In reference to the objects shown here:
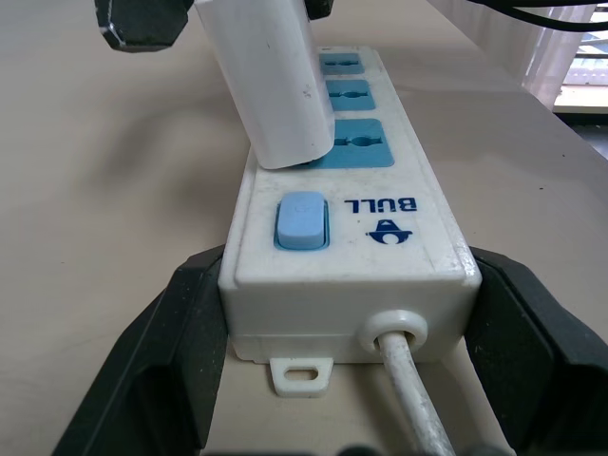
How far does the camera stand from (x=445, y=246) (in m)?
0.08

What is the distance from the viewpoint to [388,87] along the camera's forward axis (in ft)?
0.51

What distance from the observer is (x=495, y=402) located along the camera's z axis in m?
0.07

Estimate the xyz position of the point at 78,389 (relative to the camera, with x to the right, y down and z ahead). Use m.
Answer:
(-0.058, 0.041, 0.095)

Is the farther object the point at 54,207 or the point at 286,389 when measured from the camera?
the point at 54,207

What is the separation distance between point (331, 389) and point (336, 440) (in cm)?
1.2

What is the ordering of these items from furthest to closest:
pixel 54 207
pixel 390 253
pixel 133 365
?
1. pixel 54 207
2. pixel 390 253
3. pixel 133 365

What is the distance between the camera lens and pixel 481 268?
0.08m

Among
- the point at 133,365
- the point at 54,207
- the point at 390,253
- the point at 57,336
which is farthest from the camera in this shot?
the point at 54,207

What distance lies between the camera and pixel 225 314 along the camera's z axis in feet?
0.28

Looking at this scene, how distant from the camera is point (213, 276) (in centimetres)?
8.2

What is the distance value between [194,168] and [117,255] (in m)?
0.06

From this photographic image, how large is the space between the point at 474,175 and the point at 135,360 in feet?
0.53

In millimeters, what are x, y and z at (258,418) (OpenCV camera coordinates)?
(-11, 46, 90)

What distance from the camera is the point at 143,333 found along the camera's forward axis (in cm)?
6.4

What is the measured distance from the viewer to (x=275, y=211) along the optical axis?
0.10 metres

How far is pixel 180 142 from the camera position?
19.2 centimetres

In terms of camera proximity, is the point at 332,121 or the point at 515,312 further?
the point at 332,121

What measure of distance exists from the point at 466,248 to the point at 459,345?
0.115 feet

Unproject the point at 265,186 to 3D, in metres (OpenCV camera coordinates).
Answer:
(-0.011, -0.012, 0.103)

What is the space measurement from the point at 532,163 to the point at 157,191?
6.98 inches

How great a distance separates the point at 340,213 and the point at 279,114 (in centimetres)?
3.0

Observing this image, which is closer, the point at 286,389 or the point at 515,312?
the point at 515,312
